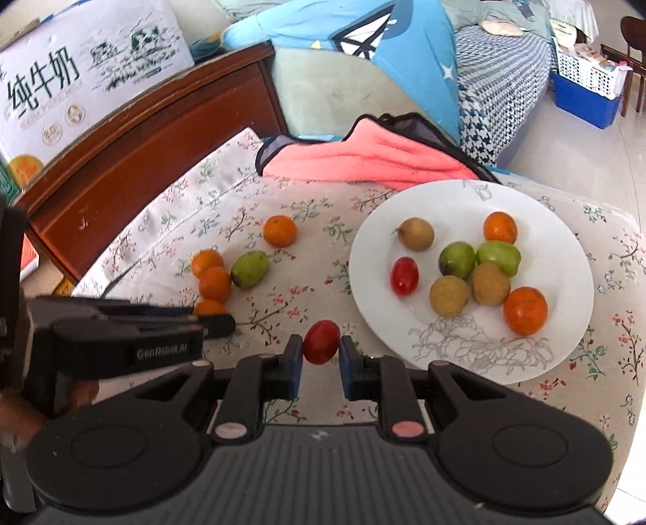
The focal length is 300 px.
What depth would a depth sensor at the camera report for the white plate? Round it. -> 7 inches from the camera.
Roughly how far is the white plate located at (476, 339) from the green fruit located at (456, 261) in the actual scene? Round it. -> About 2 inches.
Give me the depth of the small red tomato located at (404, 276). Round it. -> Around 8 inches.
